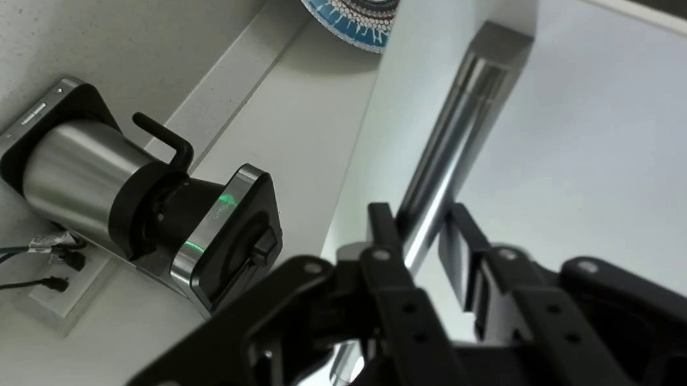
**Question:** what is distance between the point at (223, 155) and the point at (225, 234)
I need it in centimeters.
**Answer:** 39.4

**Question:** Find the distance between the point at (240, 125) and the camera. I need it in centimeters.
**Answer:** 94.8

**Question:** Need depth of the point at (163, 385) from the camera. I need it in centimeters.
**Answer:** 8.2

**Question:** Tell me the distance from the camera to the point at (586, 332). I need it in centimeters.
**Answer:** 9.3

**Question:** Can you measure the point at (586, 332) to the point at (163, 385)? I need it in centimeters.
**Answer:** 7.8

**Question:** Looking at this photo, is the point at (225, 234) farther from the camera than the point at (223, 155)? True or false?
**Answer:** false

